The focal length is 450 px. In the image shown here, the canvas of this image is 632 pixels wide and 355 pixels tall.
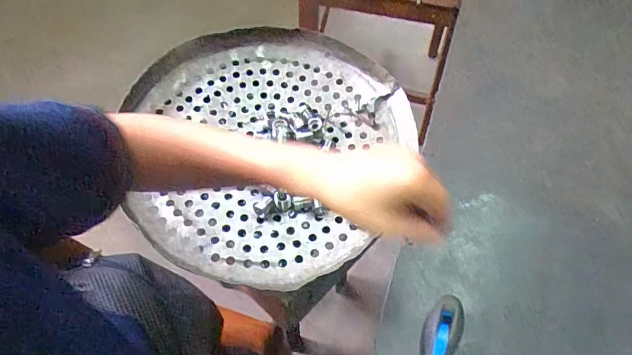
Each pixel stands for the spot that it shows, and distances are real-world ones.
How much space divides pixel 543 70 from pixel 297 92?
34.3 cm

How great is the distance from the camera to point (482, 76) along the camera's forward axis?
613 mm

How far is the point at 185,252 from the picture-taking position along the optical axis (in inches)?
20.24

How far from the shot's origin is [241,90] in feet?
2.099

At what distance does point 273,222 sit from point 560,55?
1.518 ft

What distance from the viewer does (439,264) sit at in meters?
0.465

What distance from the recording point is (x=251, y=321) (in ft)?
2.200

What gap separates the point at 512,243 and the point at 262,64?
41.5 cm

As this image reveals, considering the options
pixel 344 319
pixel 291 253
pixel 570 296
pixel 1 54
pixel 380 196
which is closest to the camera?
pixel 380 196

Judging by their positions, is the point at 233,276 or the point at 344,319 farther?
the point at 344,319

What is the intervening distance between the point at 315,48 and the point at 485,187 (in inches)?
12.54

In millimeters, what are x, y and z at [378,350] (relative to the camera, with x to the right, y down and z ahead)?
(61, 170, 437)

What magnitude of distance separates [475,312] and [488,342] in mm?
29

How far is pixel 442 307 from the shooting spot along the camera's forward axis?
0.421 metres

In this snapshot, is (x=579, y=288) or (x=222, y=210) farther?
(x=222, y=210)

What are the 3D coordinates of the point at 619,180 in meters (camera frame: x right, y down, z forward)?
(0.354, 0.003, 0.519)

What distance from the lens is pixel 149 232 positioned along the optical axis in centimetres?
51.9

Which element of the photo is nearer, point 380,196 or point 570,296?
point 380,196

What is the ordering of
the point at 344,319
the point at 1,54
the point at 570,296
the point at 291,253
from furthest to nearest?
1. the point at 344,319
2. the point at 1,54
3. the point at 291,253
4. the point at 570,296

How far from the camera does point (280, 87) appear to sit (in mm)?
654

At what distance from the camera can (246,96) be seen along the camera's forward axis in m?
0.640

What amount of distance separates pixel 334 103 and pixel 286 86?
2.98 inches

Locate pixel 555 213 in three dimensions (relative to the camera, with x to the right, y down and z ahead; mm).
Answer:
(267, 40, 498)
